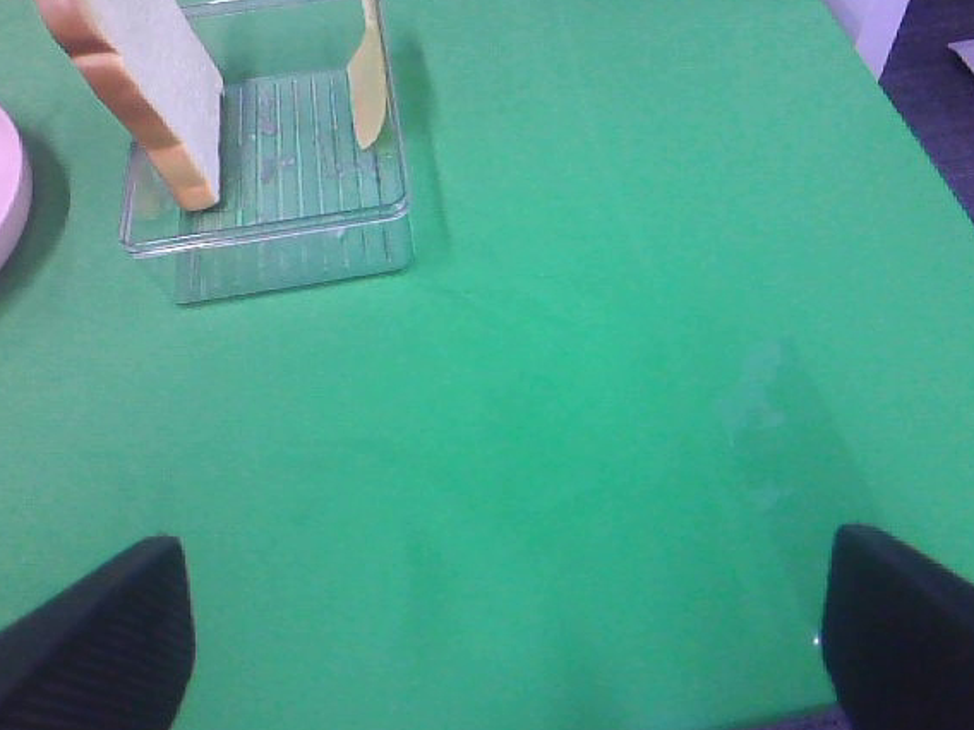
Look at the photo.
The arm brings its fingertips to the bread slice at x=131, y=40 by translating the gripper 16 cm to the left, 7 cm up and 32 cm forward.
